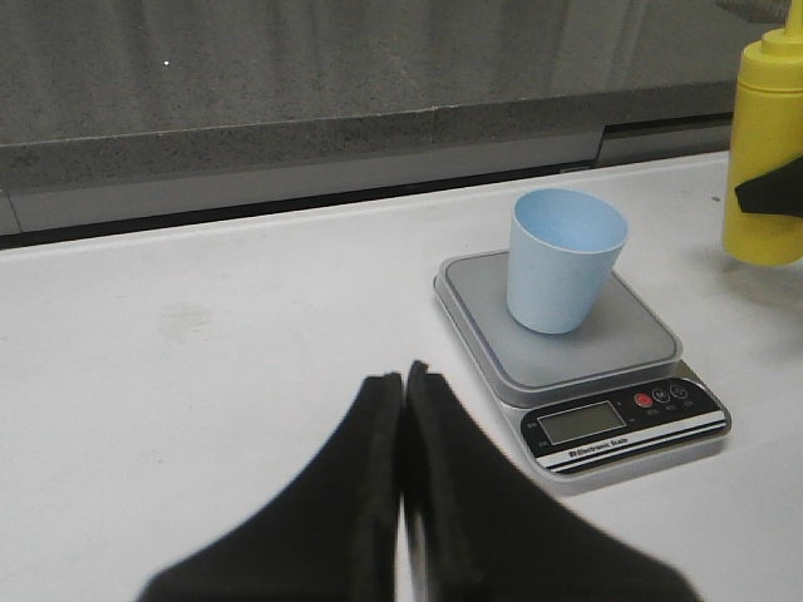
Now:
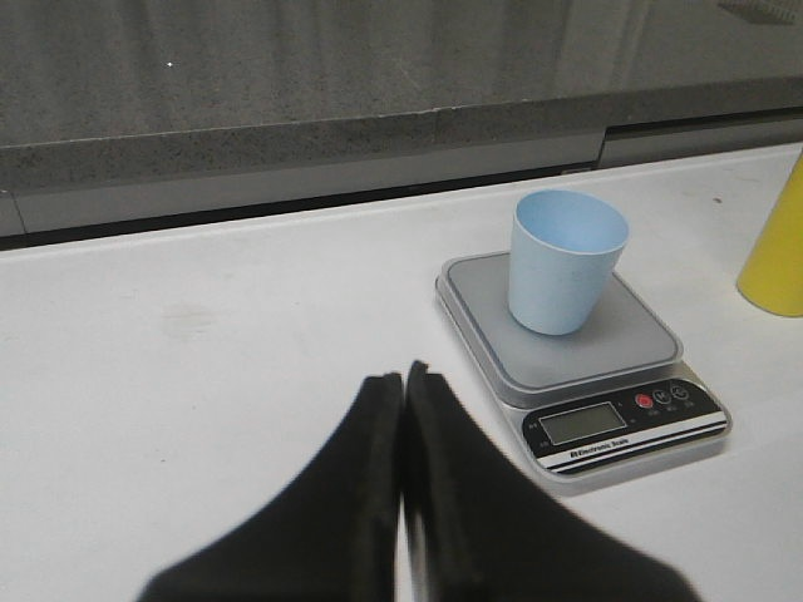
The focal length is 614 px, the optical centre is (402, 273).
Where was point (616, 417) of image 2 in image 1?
[615, 416]
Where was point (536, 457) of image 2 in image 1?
[535, 456]
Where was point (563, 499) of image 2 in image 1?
[563, 499]
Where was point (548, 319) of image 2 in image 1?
[547, 318]
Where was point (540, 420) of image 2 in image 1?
[538, 420]
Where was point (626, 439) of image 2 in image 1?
[625, 438]
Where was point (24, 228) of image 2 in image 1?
[20, 228]
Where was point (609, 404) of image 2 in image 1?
[608, 403]
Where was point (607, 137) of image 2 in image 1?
[605, 136]
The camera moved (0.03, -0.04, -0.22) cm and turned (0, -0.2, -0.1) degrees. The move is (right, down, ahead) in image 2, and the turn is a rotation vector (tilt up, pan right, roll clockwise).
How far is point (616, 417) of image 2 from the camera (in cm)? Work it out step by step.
In image 1: (615, 416)
Lens distortion: small
Corrected for the turn = (615, 416) rotated by (0, 0.2, 0.1) degrees = (617, 417)
Disparity in x = 617 − 616 = 1 px, too small to triangulate
Depth by eye ≈ 40.6 cm
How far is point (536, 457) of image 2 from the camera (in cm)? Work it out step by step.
In image 1: (535, 456)
Lens distortion: small
Corrected for the turn = (535, 456) rotated by (0, 0.2, 0.1) degrees = (537, 456)
Disparity in x = 537 − 536 = 1 px, too small to triangulate
Depth by eye ≈ 38.1 cm
